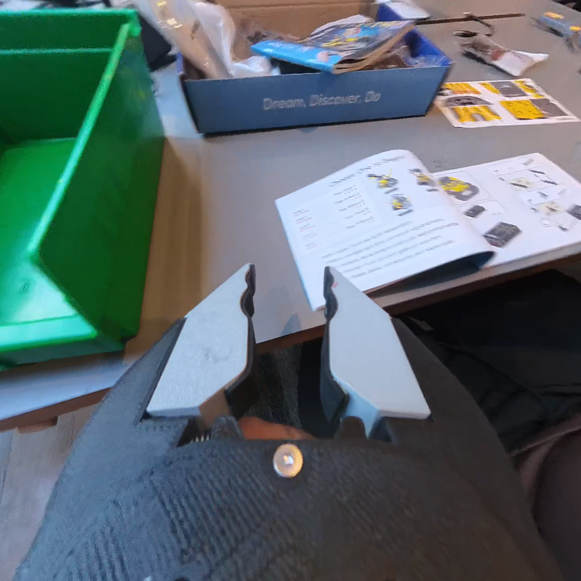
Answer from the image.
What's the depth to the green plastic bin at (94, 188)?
0.135m, roughly.
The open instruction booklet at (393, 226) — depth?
0.213m, roughly.
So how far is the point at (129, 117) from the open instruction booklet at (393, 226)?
It's about 0.231m.
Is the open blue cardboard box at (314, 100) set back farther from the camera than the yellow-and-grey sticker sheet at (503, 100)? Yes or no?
no
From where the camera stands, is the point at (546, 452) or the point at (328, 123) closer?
The point at (546, 452) sits closer.
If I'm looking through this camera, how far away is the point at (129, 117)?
Roughly 0.192m.
